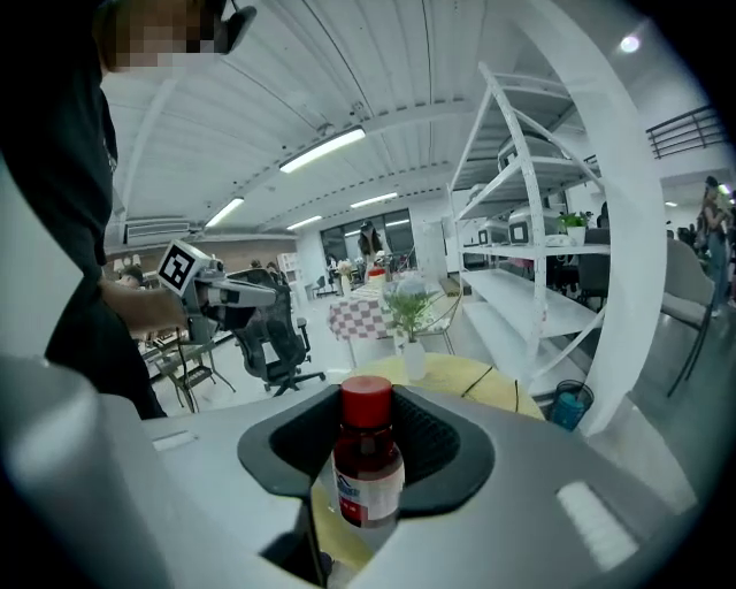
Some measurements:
sensor-to-point (400, 230) distance (m): 4.57
point (445, 276) depth from viewpoint (m): 4.90
distance from camera to point (354, 168) (m): 2.89
point (382, 335) camera range (m): 1.44
point (291, 369) depth (from camera) (m): 1.25
farther from camera (point (450, 228) vs point (363, 197)): point (450, 228)
